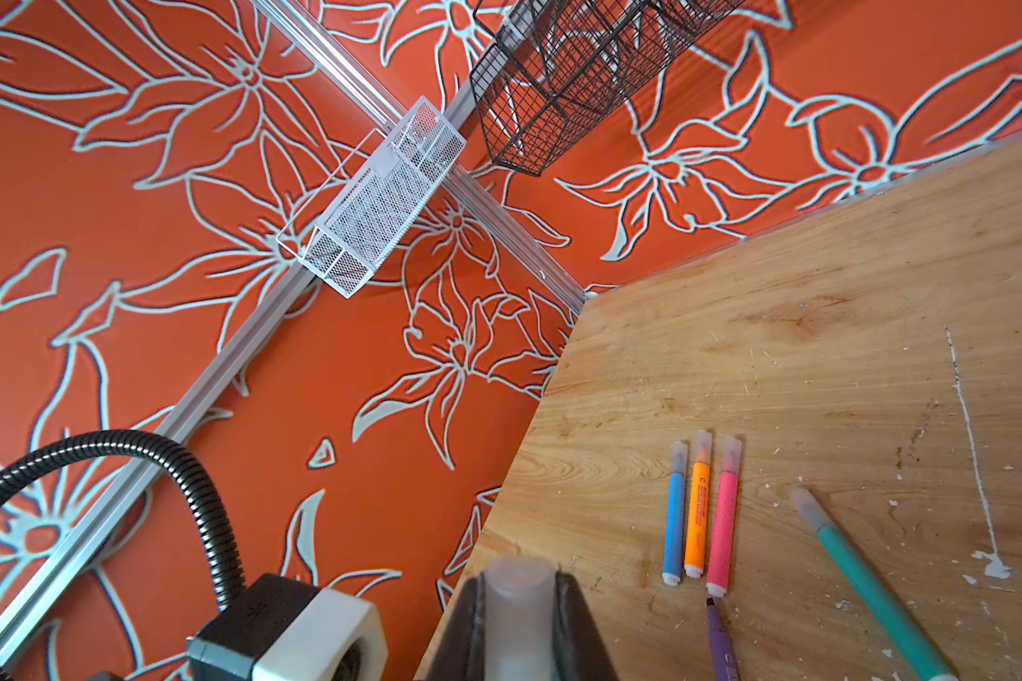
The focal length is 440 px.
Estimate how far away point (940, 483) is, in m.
0.29
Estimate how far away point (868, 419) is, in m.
0.35
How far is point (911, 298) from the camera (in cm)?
37.7
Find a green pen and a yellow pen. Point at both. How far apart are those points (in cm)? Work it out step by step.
Green pen: at (932, 668), depth ≈ 23.8 cm
Yellow pen: at (697, 499), depth ≈ 40.8 cm
Offset across the image ≈ 6.6 cm
Depth offset = 40.8 - 23.8 = 17.0 cm
Distance = sqrt(offset across the image^2 + depth offset^2) = sqrt(6.6^2 + 17.0^2) = 18.2 cm
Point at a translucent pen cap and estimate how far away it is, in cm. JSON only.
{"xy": [815, 516], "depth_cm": 32.7}
